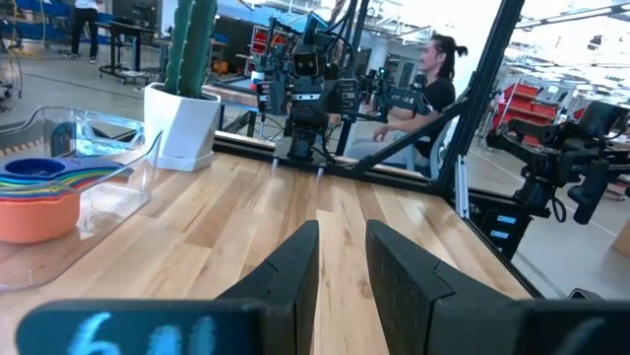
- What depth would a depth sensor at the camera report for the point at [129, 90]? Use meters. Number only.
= 4.561
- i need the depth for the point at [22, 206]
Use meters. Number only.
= 0.313
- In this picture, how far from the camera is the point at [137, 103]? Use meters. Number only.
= 4.019
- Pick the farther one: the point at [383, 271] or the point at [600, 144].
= point at [600, 144]
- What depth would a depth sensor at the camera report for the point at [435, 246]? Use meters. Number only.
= 0.536
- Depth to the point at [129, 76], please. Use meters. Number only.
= 4.842
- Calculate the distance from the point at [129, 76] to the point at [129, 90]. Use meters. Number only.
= 0.439
